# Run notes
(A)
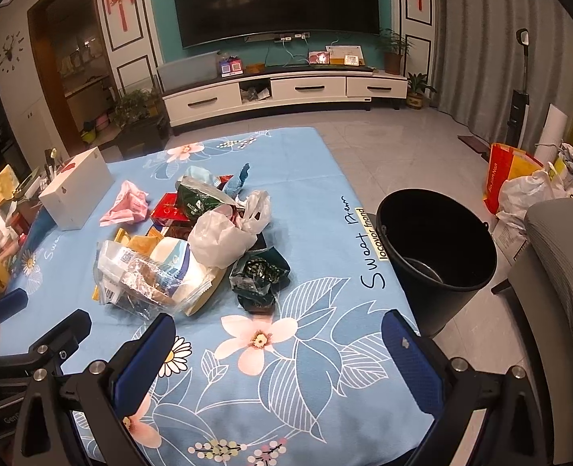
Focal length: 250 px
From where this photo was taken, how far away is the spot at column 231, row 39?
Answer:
approximately 1535 millimeters
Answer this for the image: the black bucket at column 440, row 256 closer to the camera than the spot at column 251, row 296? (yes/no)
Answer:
no
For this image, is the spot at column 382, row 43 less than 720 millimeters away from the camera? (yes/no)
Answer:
no
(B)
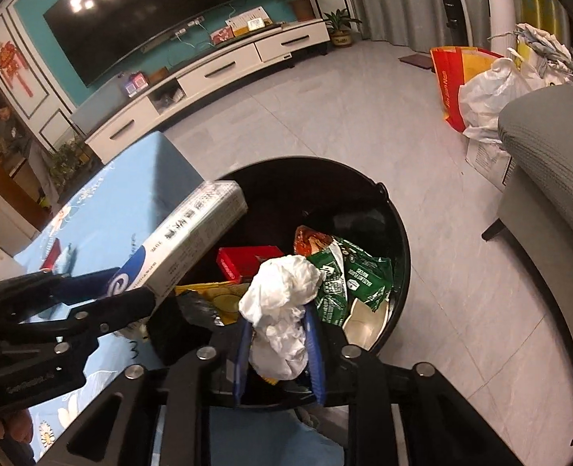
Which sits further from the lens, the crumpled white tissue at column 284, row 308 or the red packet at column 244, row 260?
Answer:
the red packet
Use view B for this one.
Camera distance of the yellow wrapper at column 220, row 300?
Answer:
approximately 224 millimeters
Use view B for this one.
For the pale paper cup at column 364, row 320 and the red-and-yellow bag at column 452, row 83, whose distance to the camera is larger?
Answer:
the red-and-yellow bag
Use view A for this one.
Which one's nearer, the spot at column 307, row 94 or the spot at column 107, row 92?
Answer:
the spot at column 307, row 94
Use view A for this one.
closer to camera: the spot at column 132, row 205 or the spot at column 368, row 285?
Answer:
the spot at column 368, row 285
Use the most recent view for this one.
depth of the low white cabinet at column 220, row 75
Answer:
approximately 1475 millimeters
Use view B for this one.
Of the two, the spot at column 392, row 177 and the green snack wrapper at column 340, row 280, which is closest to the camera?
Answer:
the green snack wrapper at column 340, row 280
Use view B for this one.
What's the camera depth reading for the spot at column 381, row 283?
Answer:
approximately 212 millimeters
